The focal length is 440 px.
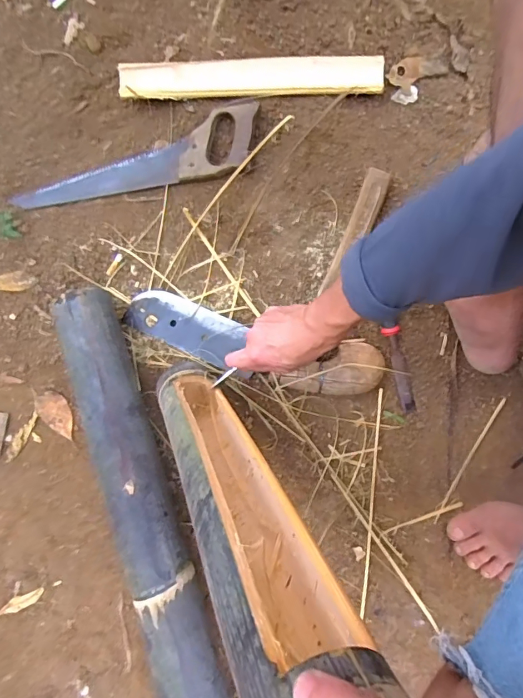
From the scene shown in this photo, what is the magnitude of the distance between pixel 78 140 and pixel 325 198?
16.26 inches

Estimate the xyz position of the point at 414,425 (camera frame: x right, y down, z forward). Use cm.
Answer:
(21.8, 10.9, 61.7)

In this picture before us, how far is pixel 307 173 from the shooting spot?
66.8 centimetres

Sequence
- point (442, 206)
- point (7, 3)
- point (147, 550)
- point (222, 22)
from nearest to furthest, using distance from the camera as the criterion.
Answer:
point (442, 206), point (147, 550), point (222, 22), point (7, 3)

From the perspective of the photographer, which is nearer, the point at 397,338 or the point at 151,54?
the point at 397,338

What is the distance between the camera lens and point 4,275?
26.97 inches

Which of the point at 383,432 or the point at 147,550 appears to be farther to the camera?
the point at 383,432

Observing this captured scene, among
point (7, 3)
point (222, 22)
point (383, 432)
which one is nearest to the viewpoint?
point (383, 432)

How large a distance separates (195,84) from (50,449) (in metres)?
0.584

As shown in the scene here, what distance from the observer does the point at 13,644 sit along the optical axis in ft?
1.950

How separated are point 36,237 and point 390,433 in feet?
2.042

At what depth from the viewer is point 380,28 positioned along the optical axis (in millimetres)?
672

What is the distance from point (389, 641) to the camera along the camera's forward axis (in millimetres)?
574

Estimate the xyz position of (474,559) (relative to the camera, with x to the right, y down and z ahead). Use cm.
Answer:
(28.8, 28.5, 58.4)

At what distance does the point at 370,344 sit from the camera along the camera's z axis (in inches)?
24.62

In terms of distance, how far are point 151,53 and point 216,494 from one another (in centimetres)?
71.9

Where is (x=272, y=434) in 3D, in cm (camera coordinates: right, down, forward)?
(1.6, 12.3, 63.0)

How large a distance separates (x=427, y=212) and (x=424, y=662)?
57.3cm

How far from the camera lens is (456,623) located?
1.892 ft

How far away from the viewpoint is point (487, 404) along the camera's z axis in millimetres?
626

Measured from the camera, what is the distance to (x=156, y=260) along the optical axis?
0.678 metres

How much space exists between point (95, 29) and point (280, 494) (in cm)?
78.8

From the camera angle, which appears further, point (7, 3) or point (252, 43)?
point (7, 3)
